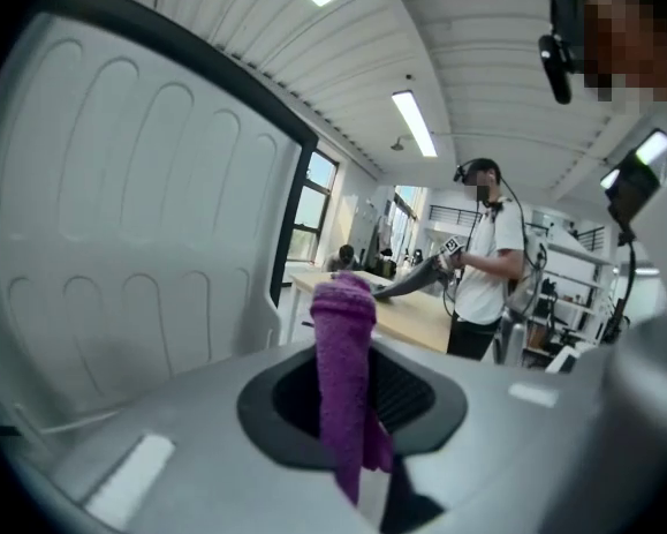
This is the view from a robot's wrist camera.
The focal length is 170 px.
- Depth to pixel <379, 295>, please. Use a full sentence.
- Pixel <379, 295> sits 1.02m from the camera.
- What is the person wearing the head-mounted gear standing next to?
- They're standing next to a light wooden table.
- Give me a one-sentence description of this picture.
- A wrist camera view shows a fuzzy purple item in front of a grey surface with a dark opening, with a white ribbed panel on the left and a person in a white shirt standing in a bright workshop behind.
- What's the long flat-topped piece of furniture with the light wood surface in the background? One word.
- Table
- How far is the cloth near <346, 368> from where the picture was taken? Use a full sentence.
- The camera is separated from the cloth near <346, 368> by 0.08m.
